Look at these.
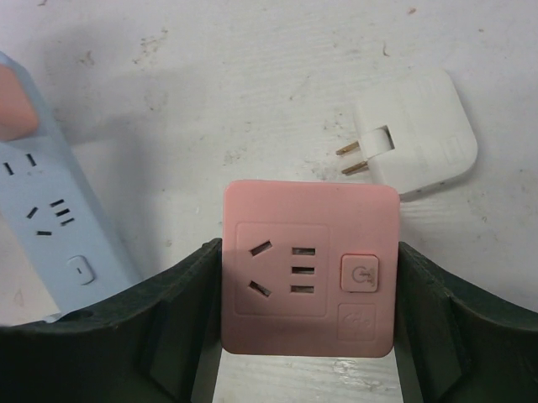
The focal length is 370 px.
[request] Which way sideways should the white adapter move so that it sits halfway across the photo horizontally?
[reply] Left.
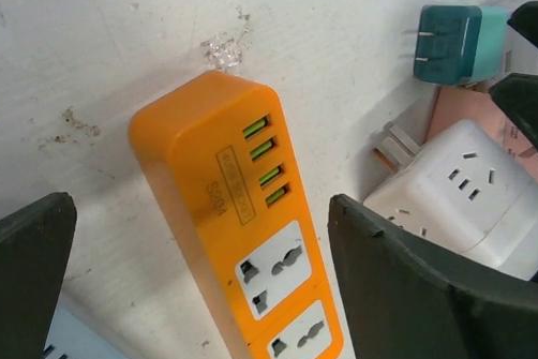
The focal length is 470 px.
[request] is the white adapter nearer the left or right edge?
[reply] Right.
